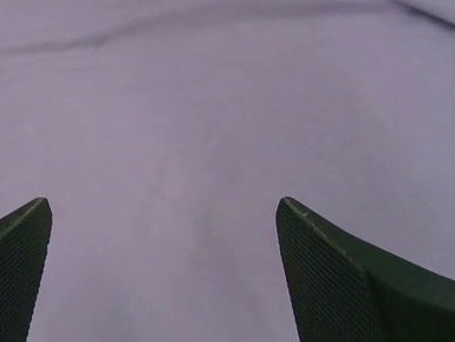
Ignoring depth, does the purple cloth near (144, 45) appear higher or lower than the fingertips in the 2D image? Higher.
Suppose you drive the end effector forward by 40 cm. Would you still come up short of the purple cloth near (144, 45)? No.
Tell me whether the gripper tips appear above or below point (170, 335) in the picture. Above.
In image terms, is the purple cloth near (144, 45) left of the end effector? Yes.
